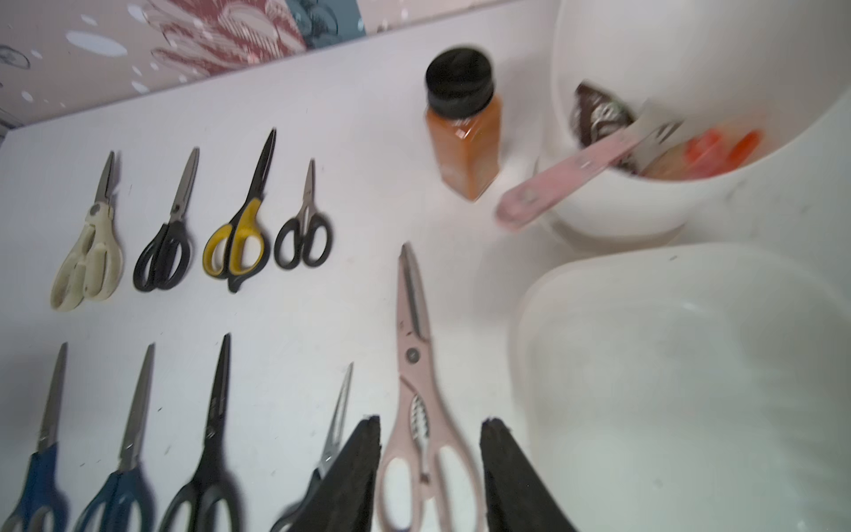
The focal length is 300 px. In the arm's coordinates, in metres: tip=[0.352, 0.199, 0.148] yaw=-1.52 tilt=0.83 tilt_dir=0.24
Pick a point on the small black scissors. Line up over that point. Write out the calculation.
Small black scissors: at (308, 220)
Spot straight below the gripper: (460, 405)
Gap right in the image ~ -0.144 m
Gap up in the image ~ 0.153 m
Image right, in the arm's axes = (cos(yaw), sin(yaw)) = (cos(-1.52), sin(-1.52)) = (0.051, -0.999)
Image up, in the arm's axes = (-sin(yaw), cos(yaw)) = (0.999, 0.051)
Move = gap right * image right + gap up * image up = -0.144 * (0.051, -0.999) + 0.153 * (0.999, 0.051) = (0.146, 0.152) m
Target = tip + move = (0.352, 0.199) + (0.146, 0.152) = (0.498, 0.351) m
Distance to move = sqrt(0.146**2 + 0.152**2) = 0.211 m
Lined up before the move (within 0.02 m)? 0.211 >= 0.02, so no
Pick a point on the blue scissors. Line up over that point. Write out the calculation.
Blue scissors: at (125, 490)
Spot straight below the gripper: (460, 405)
Gap right in the image ~ -0.272 m
Gap up in the image ~ -0.066 m
Image right, in the arm's axes = (cos(yaw), sin(yaw)) = (cos(-1.52), sin(-1.52)) = (0.051, -0.999)
Image up, in the arm's axes = (-sin(yaw), cos(yaw)) = (0.999, 0.051)
Move = gap right * image right + gap up * image up = -0.272 * (0.051, -0.999) + (-0.066) * (0.999, 0.051) = (-0.080, 0.268) m
Target = tip + move = (0.352, 0.199) + (-0.080, 0.268) = (0.272, 0.467) m
Distance to move = sqrt((-0.080)**2 + 0.268**2) = 0.280 m
Lined up before the move (within 0.02 m)? 0.280 >= 0.02, so no
